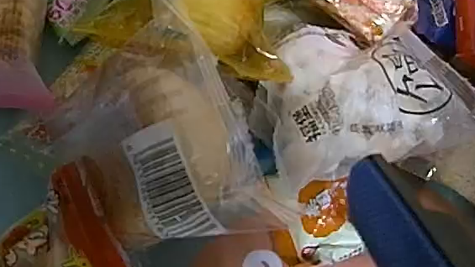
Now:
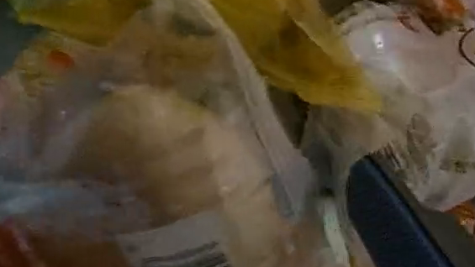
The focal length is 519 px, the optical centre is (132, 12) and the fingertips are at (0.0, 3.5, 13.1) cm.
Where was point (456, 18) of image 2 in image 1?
[378, 39]
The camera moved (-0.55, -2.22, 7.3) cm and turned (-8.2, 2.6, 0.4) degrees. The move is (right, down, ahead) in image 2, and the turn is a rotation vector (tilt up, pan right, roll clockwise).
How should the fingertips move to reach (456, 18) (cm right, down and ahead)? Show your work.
Match in image 1: (378, 39)
Lens distortion: too large to triangulate
Depth by eye ≈ 13.8 cm
Right of the camera ≈ 10.0 cm
Down from the camera ≈ 0.2 cm
From the fingertips = (right, down, depth) - fingertips = (10.0, 0.2, 13.8) - (0.0, 3.5, 13.1) = (10.0, -3.3, 0.7) cm
Would the fingertips close on that exact spot? no
